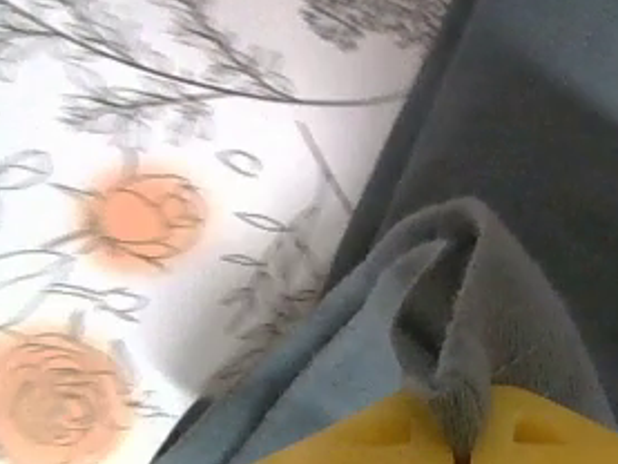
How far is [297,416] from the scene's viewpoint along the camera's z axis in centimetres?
16.2

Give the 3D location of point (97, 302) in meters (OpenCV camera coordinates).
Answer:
(-0.039, 0.013, 0.175)

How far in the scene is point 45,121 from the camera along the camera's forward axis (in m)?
0.170

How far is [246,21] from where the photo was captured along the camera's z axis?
0.542ft

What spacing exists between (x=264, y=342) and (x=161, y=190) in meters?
0.035

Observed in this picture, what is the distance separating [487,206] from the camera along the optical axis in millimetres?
169

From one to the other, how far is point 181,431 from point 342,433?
3.94 inches

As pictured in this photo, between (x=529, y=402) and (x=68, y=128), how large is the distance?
113mm

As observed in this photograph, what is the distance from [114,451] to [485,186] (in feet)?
0.285

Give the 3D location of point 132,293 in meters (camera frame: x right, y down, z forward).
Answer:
(-0.033, 0.011, 0.174)

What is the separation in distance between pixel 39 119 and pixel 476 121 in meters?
0.082

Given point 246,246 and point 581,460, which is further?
point 246,246

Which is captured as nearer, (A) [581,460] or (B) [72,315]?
(A) [581,460]

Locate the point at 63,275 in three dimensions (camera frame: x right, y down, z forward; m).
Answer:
(-0.045, 0.007, 0.175)

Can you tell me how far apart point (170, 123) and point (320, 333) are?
0.048m

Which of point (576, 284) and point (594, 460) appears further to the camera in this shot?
point (576, 284)

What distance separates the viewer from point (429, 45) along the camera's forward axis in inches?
6.45

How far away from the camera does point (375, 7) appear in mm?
163

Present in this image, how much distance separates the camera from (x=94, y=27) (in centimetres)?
16.7

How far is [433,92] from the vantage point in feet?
0.542

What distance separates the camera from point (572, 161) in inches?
6.56
